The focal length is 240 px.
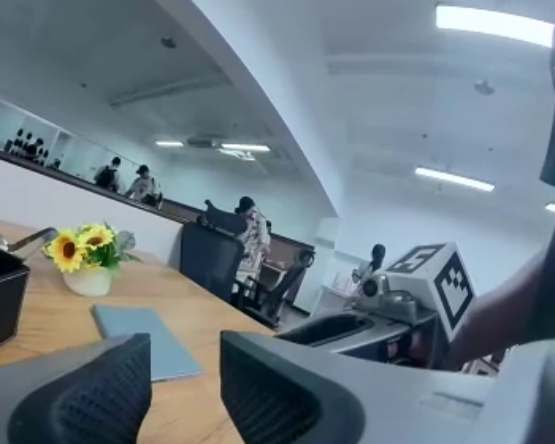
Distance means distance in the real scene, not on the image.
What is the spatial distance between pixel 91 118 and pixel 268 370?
5919 mm

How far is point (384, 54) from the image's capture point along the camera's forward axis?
2263 mm

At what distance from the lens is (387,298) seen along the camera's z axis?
0.23 metres

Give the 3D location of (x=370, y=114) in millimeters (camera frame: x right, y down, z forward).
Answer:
(1358, -1449, 3315)

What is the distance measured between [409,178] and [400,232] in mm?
1047

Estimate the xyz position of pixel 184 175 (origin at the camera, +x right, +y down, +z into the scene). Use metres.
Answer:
(-2.101, -1.110, 5.194)

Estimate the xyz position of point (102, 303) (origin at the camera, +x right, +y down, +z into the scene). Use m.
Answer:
(-0.371, 0.191, 0.415)

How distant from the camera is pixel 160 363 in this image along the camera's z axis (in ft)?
1.09

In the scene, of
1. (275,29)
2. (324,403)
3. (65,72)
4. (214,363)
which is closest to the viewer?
(324,403)

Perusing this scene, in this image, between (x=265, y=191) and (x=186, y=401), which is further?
(x=265, y=191)

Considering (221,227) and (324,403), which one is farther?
(221,227)

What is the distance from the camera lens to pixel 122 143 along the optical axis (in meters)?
4.55

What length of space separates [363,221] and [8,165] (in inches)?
191.26

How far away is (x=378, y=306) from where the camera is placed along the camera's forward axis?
0.24m

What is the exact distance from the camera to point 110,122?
424.2cm

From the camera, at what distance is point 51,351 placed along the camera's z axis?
0.21m

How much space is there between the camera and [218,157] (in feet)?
17.50

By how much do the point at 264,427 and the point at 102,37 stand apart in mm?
4257

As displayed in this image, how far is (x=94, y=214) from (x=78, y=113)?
4.94m

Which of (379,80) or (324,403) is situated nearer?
(324,403)

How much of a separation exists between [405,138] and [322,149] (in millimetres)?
1374

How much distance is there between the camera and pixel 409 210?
14.798 ft

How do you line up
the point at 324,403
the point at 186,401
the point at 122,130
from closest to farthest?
1. the point at 324,403
2. the point at 186,401
3. the point at 122,130
